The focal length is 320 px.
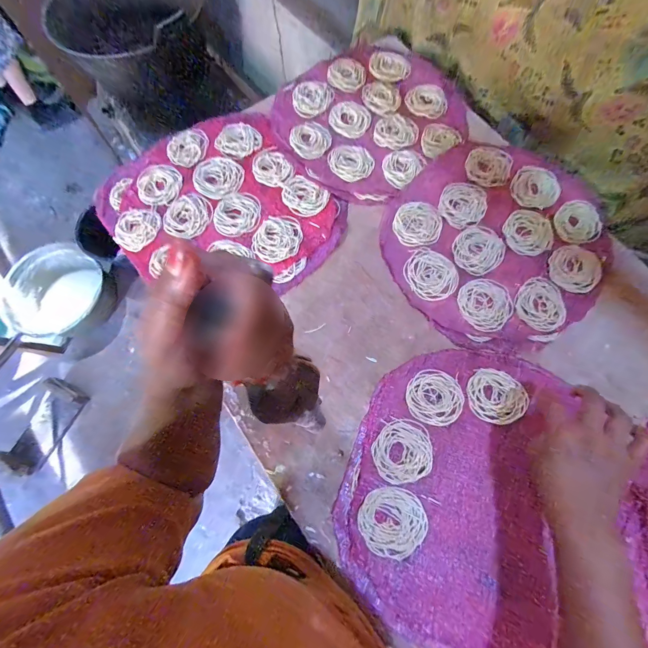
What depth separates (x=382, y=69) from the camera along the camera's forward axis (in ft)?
2.002

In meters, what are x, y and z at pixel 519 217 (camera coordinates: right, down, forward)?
(0.314, -0.171, 0.523)

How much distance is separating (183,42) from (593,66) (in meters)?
1.424

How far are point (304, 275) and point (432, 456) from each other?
312 mm

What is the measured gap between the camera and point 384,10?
0.652 meters

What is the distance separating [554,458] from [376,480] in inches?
7.85

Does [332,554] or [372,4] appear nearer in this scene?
[332,554]

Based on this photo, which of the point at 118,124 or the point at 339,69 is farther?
the point at 118,124

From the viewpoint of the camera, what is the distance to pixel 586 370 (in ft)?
1.537

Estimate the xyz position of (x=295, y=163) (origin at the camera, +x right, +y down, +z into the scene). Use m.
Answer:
(-0.048, -0.270, 0.547)

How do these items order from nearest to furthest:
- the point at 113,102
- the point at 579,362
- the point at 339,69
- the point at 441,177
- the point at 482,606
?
the point at 482,606
the point at 579,362
the point at 441,177
the point at 339,69
the point at 113,102

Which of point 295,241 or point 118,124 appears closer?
point 295,241

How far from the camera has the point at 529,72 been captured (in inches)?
21.50

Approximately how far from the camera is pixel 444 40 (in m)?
0.627

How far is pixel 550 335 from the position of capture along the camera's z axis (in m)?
0.470

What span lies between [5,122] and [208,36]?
1.500 m

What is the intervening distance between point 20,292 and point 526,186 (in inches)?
75.96

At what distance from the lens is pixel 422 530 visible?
400 mm

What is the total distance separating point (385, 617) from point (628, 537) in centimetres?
31.3

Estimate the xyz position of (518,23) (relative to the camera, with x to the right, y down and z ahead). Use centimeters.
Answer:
(31.1, -48.0, 51.8)

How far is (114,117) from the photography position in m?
1.174

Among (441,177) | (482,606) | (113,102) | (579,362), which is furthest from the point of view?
(113,102)

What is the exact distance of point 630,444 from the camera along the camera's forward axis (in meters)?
0.316
